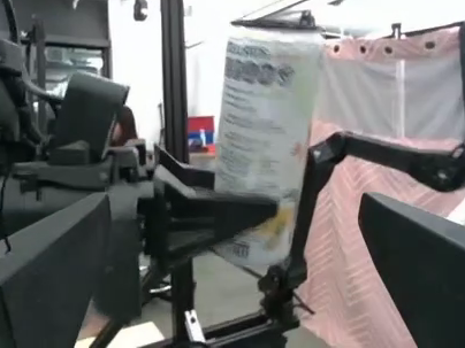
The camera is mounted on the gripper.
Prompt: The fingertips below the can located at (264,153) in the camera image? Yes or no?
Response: Yes

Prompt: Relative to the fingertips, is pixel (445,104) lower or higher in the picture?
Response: Higher

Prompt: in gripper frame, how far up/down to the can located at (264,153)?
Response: Down 1.0 inches

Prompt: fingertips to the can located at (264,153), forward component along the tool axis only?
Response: 4.5 inches

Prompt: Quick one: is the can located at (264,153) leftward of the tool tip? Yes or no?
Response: No

